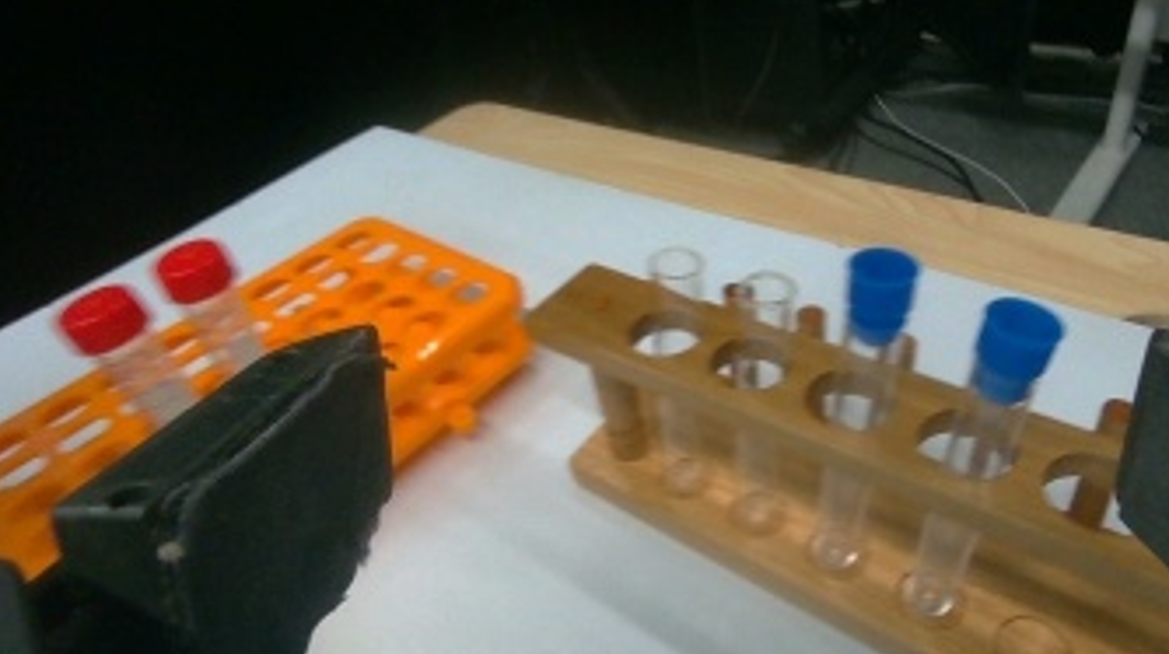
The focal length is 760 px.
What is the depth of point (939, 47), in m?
2.126
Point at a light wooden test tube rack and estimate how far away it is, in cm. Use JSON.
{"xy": [1086, 648], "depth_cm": 20.8}
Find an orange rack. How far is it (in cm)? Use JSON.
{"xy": [379, 278], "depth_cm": 34.2}
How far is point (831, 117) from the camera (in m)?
1.724
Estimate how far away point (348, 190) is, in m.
0.523
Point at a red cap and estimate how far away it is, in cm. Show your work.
Location: (99, 323)
Edges: (86, 294), (119, 343)
Size in the image = √((119 − 86)² + (343 − 294)²) = 59 px
Real size ≈ 1.7 cm
Distance = focal length × real size / size in the image = 760 × 1.7 / 59 = 21.9 cm
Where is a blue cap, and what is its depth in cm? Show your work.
Location: (883, 271)
Edges: (883, 250), (883, 344)
Size in the image = 344 − 250 = 94 px
Real size ≈ 2.2 cm
Distance = focal length × real size / size in the image = 760 × 2.2 / 94 = 17.8 cm
